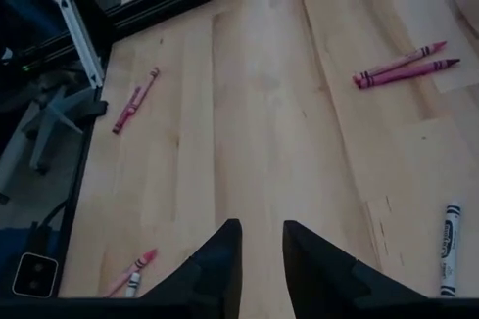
Give the vertical distance between the gripper's pointing direction and the white crayon at 449,248 in the hand-mounted camera view. Answer in cm. Number only. Count down as positive.

+7.3

L/R offset to the white crayon at 449,248 from the tips in cm? Number only. Use signs: + is right.

+14.6

Going 5 cm along the direction the fingers point: short of the white crayon at 449,248 still?

Yes

